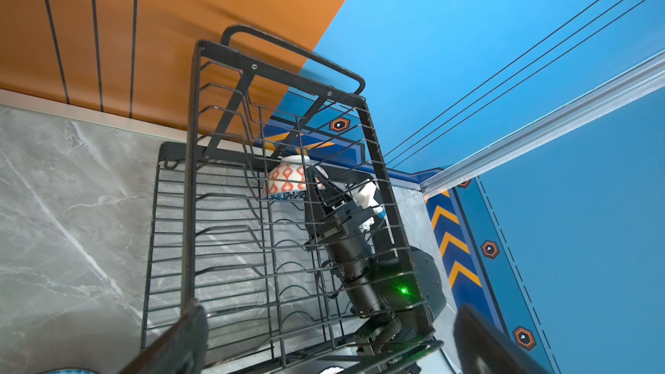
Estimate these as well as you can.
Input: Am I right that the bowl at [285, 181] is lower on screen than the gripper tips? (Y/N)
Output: N
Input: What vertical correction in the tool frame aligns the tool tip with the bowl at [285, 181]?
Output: down: 8.6 cm
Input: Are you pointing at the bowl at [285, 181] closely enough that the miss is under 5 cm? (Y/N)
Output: N
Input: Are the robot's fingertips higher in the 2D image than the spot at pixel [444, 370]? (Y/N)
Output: Y
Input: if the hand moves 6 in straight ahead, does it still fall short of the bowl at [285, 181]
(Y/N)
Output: Y
